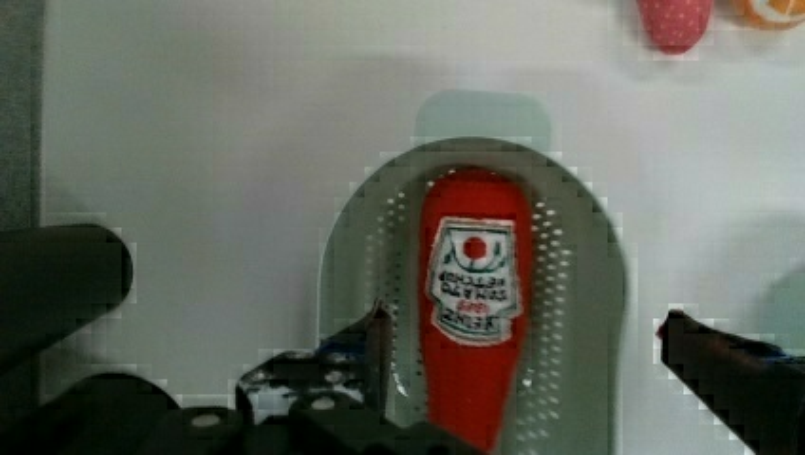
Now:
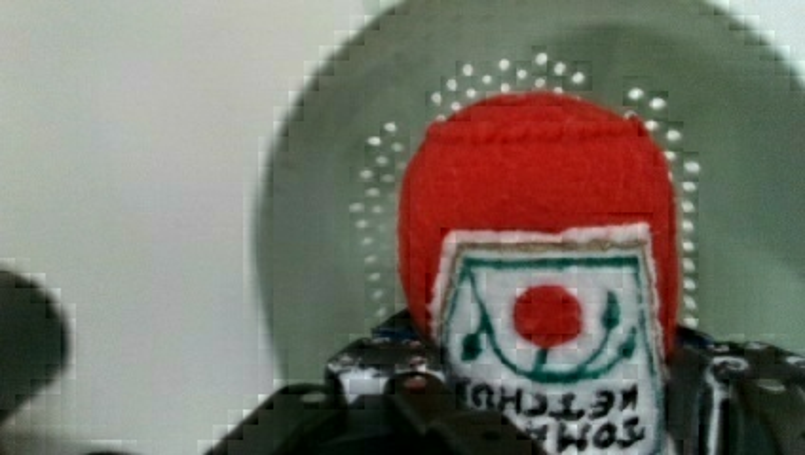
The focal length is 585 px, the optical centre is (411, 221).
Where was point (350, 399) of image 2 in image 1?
on the gripper
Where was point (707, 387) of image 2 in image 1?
on the gripper
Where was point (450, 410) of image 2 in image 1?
on the gripper
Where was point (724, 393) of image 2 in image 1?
on the gripper
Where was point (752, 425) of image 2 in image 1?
on the gripper
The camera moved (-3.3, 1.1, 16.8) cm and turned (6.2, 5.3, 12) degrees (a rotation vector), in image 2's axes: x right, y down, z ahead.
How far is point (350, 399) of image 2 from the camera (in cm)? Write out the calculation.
In image 1: it moves with the camera, so can't triangulate
Depth ≈ 11.4 cm
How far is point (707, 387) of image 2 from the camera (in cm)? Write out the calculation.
In image 1: it moves with the camera, so can't triangulate
Depth ≈ 12.0 cm
